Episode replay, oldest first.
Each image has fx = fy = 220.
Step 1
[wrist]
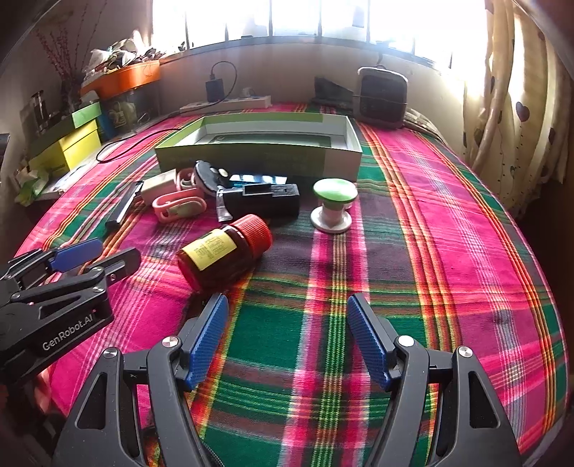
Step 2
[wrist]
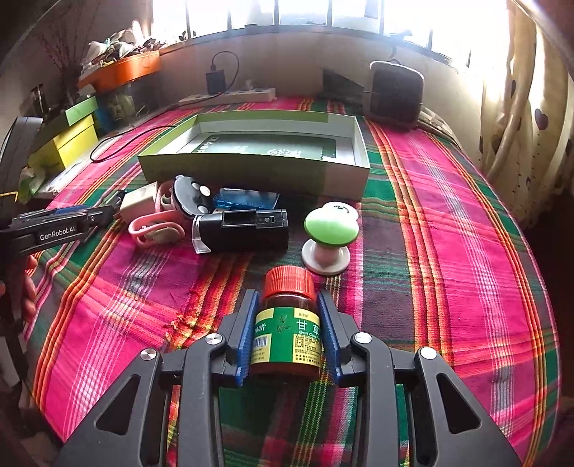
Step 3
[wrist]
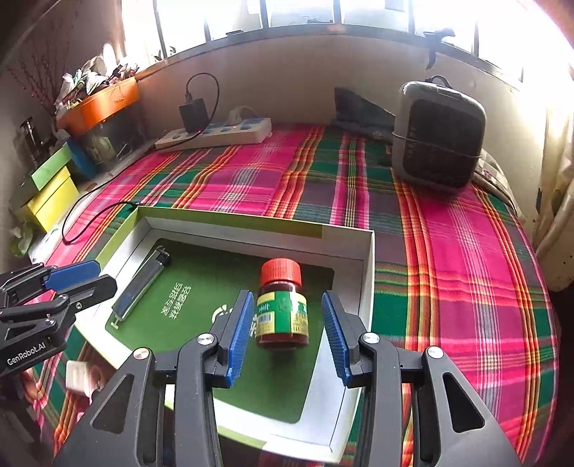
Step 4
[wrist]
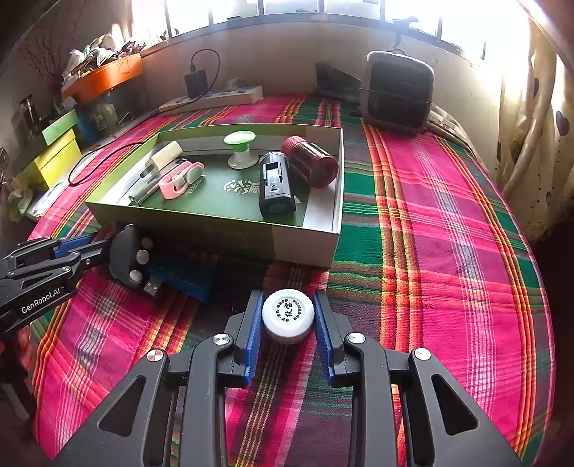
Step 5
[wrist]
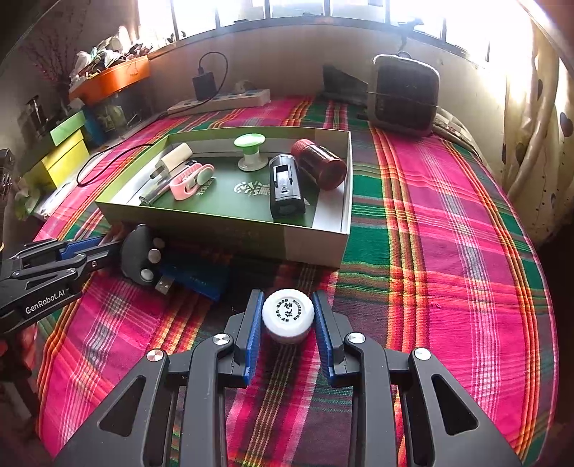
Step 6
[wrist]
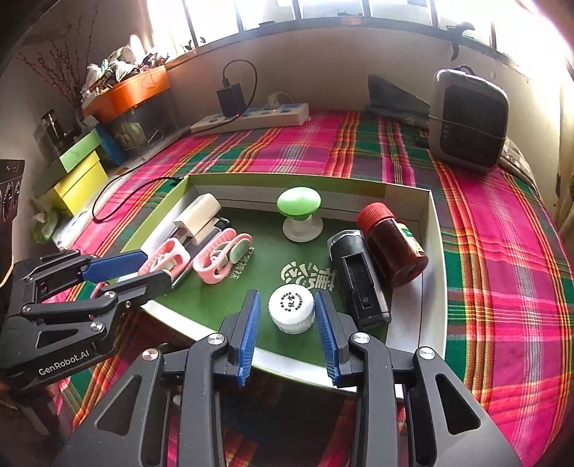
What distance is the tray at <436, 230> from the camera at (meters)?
0.123 m
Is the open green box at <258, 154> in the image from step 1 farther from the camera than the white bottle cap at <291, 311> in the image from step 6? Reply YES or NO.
YES
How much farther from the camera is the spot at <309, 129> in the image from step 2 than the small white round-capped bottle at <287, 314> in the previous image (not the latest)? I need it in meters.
0.179 m
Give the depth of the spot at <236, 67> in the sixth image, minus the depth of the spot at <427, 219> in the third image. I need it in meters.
0.186 m
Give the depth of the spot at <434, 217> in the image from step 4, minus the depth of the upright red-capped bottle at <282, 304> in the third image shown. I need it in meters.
0.050 m
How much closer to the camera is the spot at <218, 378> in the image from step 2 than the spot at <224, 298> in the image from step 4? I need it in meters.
0.070 m
